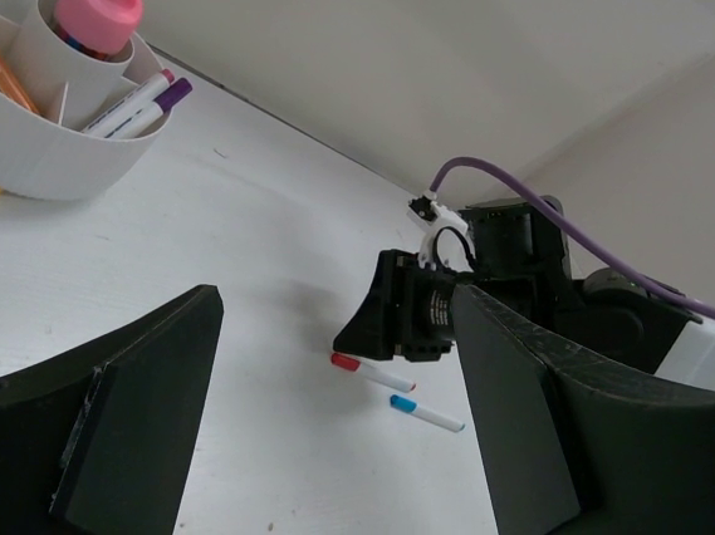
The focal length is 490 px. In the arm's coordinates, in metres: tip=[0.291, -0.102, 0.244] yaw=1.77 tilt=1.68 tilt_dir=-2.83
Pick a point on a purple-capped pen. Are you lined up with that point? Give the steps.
Purple-capped pen: pixel (179, 89)
Going straight down, the gripper lands at: (42, 505)
Error right in the image ≈ -0.056 m (as if seen from straight overhead; perspective puts the point's pixel right of the landing spot)
Error up in the image ≈ 0.254 m
Image right, in the arm's axes = (cos(yaw), sin(yaw)) = (cos(1.77), sin(1.77)) = (-0.198, 0.980)
Image up, in the arm's axes = (-sin(yaw), cos(yaw)) = (-0.980, -0.198)
Move = error right · image right + error up · image up = -0.056 · (-0.198, 0.980) + 0.254 · (-0.980, -0.198) = (-0.238, -0.105) m
Goal = tip + move = (0.291, -0.102) + (-0.238, -0.105) = (0.053, -0.207) m
Length of the move = √((-0.238)² + (-0.105)²) = 0.260 m
Lined up (within 0.02 m)? 0.260 ≥ 0.02, so no
